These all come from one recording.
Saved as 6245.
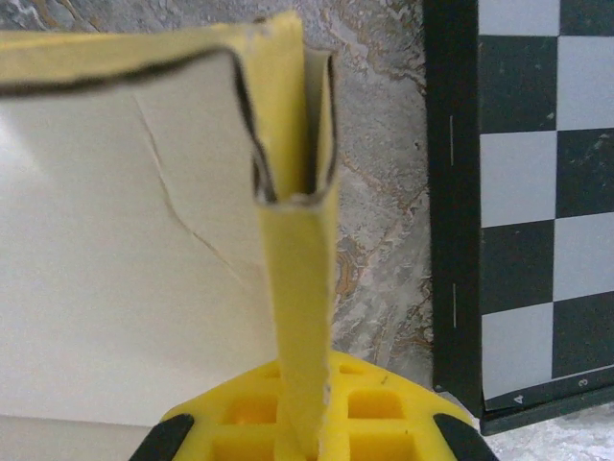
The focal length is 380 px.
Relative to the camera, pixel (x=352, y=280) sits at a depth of nineteen centimetres.
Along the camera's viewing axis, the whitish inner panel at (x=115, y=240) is sixteen centimetres out.
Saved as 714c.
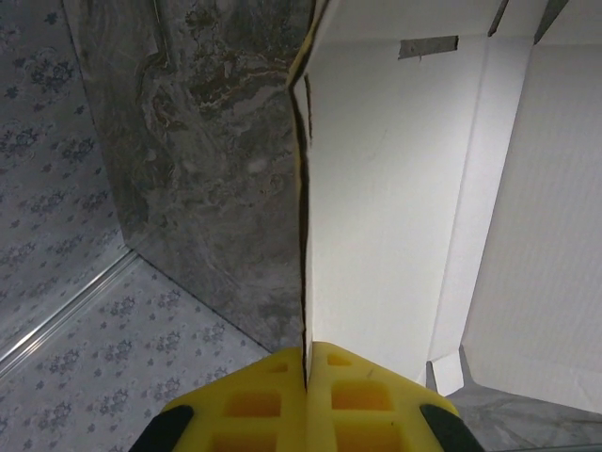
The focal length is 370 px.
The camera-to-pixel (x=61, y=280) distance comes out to sixty-four centimetres.
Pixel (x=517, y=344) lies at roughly twenty-four centimetres from the camera.
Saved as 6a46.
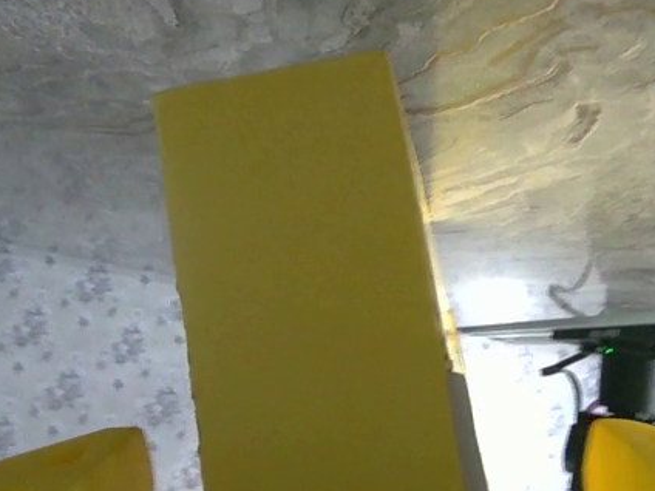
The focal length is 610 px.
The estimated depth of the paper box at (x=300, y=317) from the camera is seven centimetres.
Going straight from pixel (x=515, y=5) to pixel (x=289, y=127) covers six centimetres.
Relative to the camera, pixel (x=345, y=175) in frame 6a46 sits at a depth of seven centimetres.
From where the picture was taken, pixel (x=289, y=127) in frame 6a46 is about seven centimetres away.
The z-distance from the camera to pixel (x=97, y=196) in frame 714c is fifty-nine centimetres.
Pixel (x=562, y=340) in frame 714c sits twenty-three centimetres from the camera.
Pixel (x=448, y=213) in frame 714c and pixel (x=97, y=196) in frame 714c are fifty-seven centimetres apart.
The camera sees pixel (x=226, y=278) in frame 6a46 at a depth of seven centimetres.
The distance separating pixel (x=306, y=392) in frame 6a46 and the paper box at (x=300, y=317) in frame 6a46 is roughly one centimetre.
